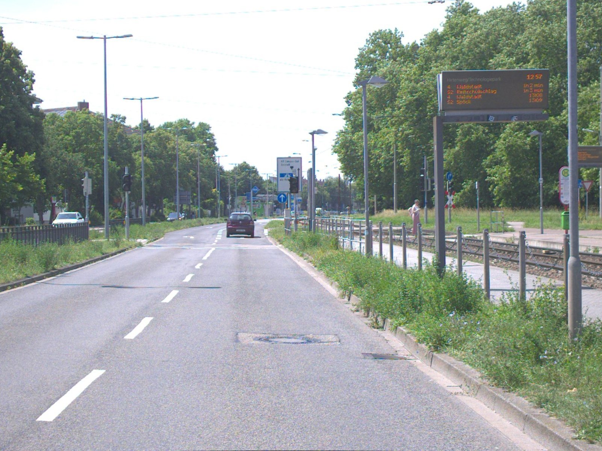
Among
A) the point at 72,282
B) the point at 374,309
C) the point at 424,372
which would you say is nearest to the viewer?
the point at 424,372

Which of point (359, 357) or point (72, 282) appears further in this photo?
point (72, 282)

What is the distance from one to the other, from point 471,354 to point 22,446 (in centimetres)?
547

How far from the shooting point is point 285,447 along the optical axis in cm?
849

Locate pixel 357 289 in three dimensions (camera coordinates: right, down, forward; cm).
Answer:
(99, 113, 2270)

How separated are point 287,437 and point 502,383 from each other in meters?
2.13

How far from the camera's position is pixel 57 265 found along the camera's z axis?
1151 inches

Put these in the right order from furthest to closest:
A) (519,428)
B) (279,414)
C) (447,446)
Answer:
1. (279,414)
2. (519,428)
3. (447,446)

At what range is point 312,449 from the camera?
8.40 m

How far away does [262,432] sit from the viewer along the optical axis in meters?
9.03

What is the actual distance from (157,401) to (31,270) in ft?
55.8

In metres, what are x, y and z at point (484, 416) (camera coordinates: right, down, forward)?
(1.38, 1.44, 9.78)

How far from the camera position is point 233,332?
1666cm

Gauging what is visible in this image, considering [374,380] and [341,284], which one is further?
[341,284]

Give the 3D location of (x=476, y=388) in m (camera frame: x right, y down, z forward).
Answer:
(1.45, 1.34, 10.73)

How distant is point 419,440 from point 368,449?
1.46ft

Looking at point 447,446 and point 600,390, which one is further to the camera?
point 600,390

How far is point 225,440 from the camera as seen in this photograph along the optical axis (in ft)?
28.4

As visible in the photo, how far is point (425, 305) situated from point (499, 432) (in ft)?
22.6

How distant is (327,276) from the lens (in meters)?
30.7

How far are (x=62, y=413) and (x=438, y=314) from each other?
6.24 meters

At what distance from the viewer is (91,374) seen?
1215 centimetres

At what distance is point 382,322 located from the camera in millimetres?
16785
